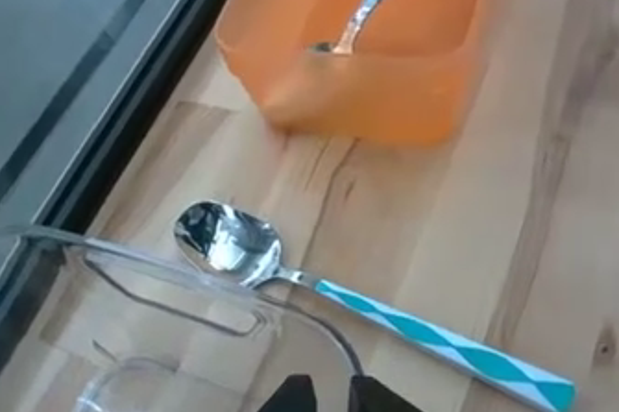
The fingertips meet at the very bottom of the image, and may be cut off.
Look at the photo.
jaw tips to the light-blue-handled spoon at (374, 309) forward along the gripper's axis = 157 millimetres.
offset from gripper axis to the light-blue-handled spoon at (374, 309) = 33 millimetres right; 44 millimetres down.
